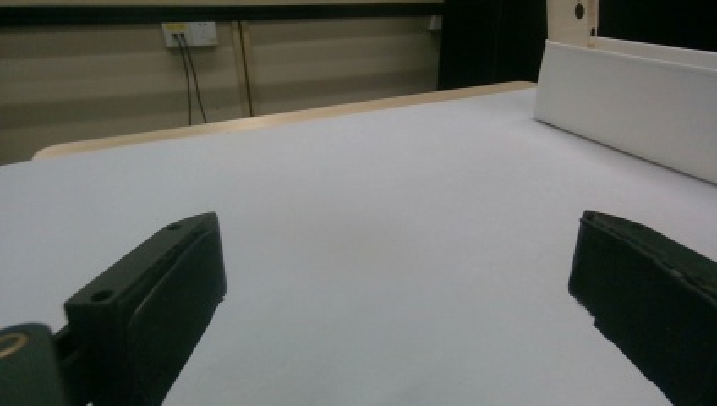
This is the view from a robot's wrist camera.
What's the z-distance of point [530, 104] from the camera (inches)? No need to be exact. 21 inches
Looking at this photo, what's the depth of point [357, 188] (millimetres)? 316 millimetres
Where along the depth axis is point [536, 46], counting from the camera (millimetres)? 1296 millimetres
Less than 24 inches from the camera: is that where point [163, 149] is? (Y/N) Y
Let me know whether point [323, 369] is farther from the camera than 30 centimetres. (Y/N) N
